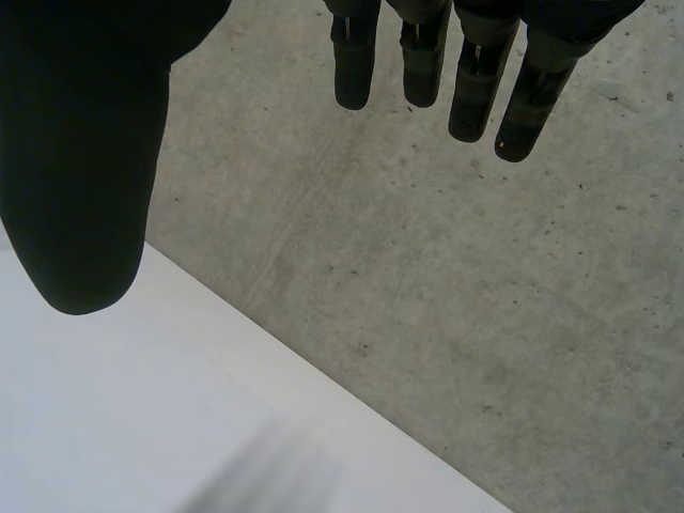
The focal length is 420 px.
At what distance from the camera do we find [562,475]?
0.596 meters

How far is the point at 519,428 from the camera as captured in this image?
24.02 inches

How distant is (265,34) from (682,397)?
812 millimetres

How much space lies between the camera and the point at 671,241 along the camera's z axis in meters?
0.549

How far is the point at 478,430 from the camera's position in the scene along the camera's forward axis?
62.6cm

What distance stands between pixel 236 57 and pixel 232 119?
10.4cm

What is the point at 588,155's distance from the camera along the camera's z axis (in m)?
0.572

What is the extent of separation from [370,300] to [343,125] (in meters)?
0.280

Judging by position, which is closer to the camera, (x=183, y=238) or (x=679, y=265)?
(x=679, y=265)

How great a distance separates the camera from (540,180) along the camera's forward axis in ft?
1.938

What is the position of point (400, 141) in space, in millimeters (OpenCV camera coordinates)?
(94, -170, 642)

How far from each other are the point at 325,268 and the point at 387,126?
0.796ft

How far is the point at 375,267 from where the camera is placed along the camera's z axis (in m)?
0.661

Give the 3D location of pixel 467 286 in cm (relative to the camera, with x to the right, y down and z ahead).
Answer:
(19.1, 5.0, 62.4)

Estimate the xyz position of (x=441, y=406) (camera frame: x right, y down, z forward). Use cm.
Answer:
(15.8, 23.4, 64.0)

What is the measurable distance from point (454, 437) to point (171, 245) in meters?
0.577

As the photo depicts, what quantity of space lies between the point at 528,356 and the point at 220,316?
469 millimetres

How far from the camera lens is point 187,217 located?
2.466ft

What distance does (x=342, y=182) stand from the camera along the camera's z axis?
2.198ft
